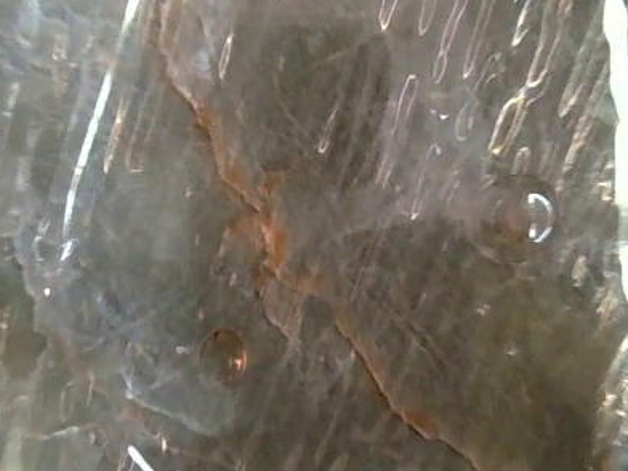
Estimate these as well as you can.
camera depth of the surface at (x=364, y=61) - 83 mm
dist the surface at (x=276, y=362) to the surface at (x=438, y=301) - 25 mm
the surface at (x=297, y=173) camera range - 85 mm
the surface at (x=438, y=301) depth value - 89 mm
